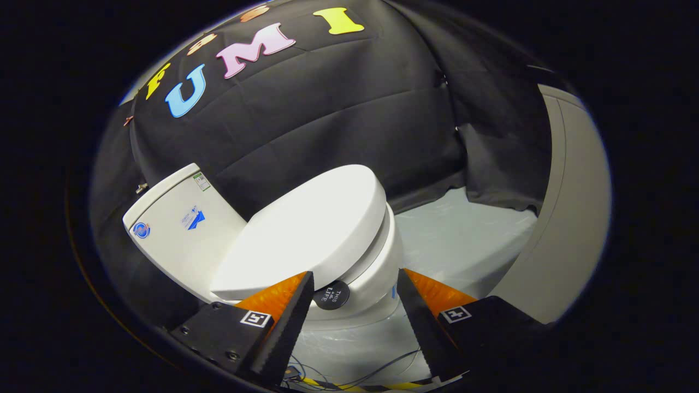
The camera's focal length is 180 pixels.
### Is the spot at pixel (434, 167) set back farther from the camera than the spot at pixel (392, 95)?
yes

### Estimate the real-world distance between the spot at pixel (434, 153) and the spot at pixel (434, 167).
9.6 cm

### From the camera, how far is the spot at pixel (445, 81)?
61.2 cm

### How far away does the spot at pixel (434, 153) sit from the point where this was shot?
86.0 cm

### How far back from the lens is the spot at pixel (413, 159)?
87.2 cm

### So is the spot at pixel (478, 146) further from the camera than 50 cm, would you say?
yes

